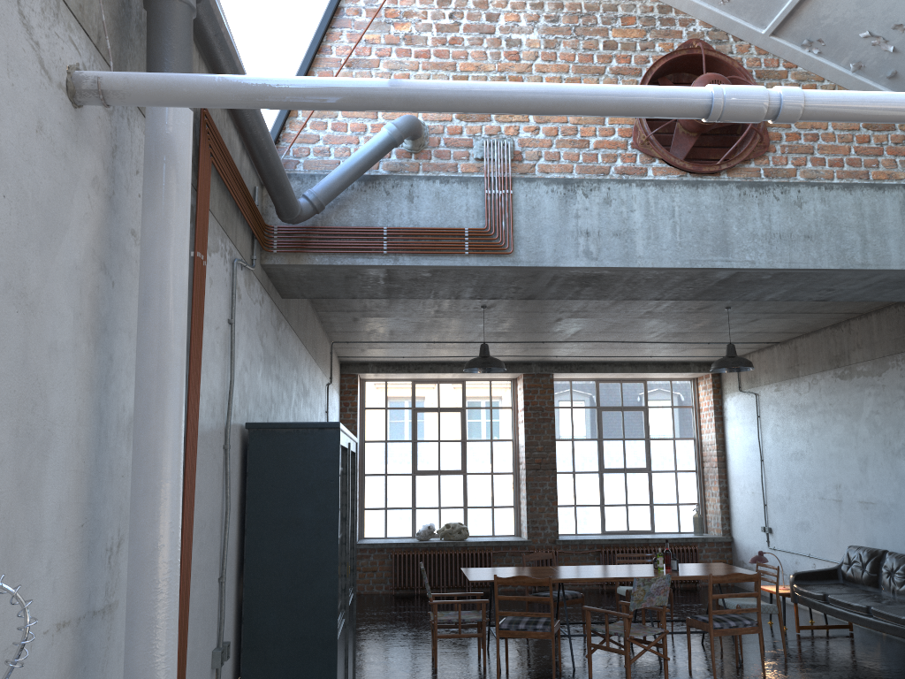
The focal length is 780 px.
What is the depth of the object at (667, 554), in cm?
872.8
